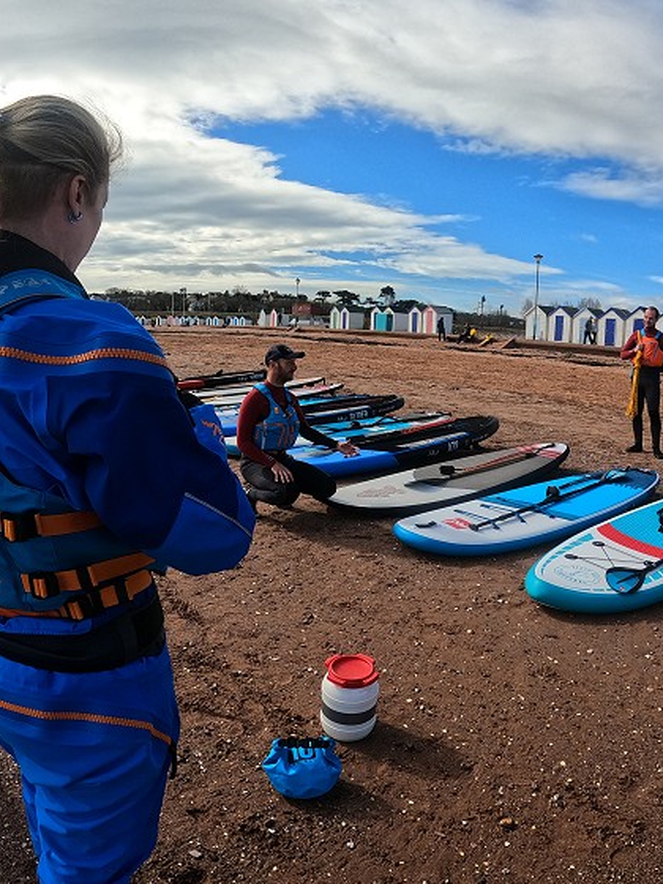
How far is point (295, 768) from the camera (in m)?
3.297
